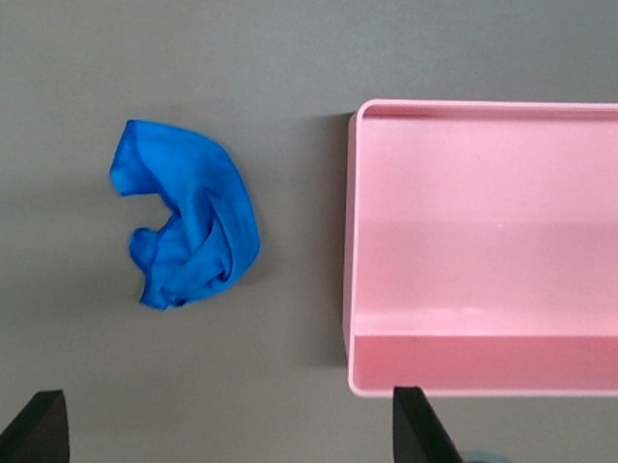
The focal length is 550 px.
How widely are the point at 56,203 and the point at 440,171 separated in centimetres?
36.8

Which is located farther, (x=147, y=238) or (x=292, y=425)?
(x=292, y=425)

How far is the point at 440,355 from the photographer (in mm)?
534

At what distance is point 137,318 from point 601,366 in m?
0.438

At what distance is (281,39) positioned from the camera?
493 millimetres

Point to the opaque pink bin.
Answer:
(362,346)

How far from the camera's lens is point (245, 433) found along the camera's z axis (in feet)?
1.906

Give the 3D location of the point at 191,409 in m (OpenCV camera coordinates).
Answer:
(-0.122, 0.183, 0.571)

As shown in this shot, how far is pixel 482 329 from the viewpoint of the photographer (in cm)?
57.1

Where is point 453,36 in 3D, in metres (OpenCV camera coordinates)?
(0.132, -0.178, 0.503)

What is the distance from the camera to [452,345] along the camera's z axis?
0.553m

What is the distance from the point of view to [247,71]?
497mm

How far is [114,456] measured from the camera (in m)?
0.576

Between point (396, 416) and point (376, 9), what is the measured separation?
16.77 inches

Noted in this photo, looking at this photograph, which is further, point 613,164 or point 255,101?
point 613,164

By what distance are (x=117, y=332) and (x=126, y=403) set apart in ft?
0.256

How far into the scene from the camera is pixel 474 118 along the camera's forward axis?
521 millimetres
